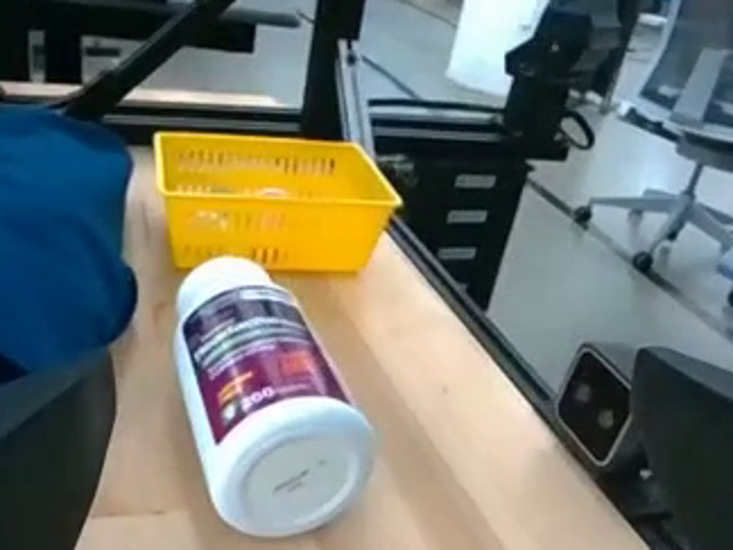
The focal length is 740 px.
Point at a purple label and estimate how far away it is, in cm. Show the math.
Position in the image: (256, 356)
Opposite edges: (198, 375), (314, 336)
Span in pixels = sqrt((314 - 198)^2 + (375 - 336)^2) = 122 px
Real span ≈ 5.0 cm
Depth = focal length * real span / span in pixels = 740 * 5.0 / 122 = 30.3 cm
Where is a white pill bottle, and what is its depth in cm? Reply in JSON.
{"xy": [283, 433], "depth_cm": 25.8}
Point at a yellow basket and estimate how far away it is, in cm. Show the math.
Position in the image: (277, 202)
Opposite edges: (163, 198), (394, 209)
Span in pixels = sqrt((394 - 163)^2 + (209 - 198)^2) = 231 px
Real span ≈ 14.2 cm
Depth = focal length * real span / span in pixels = 740 * 14.2 / 231 = 45.5 cm
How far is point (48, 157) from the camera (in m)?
0.42
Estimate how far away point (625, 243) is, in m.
2.81
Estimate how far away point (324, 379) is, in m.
0.28
